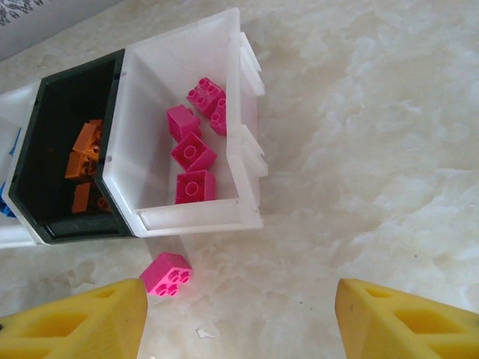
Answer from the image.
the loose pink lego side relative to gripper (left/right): left
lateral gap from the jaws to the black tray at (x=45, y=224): 8 inches left
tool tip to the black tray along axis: 7 inches
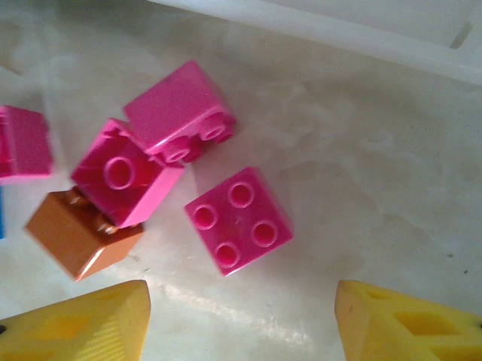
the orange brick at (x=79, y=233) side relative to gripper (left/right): left
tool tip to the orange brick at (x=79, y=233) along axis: 1 inch
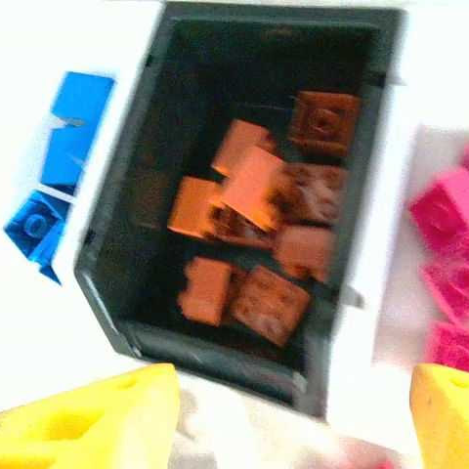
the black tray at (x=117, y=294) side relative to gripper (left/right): left
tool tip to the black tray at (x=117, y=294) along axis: 3 inches
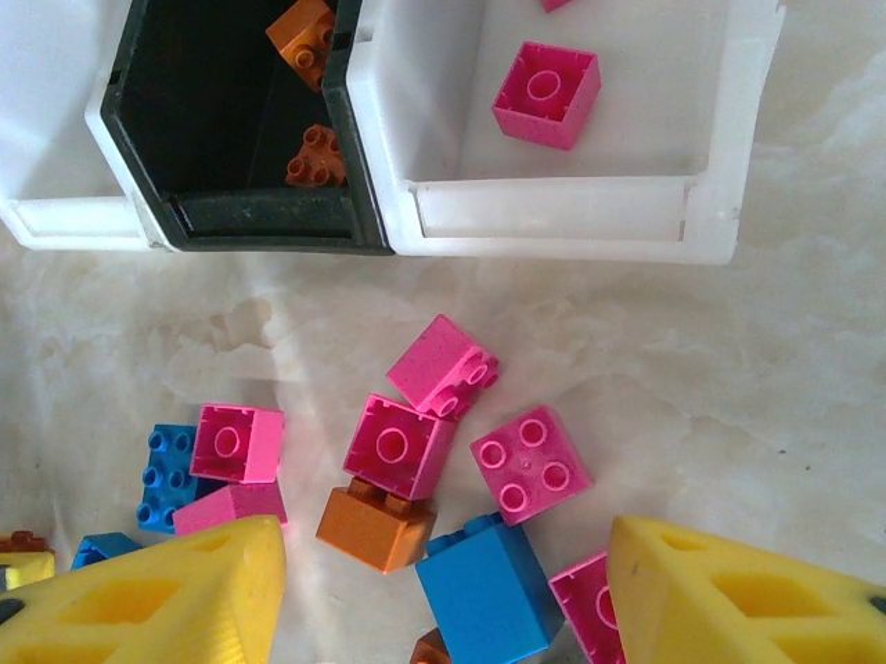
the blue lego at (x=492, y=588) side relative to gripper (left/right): right
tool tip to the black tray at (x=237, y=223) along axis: 7 inches
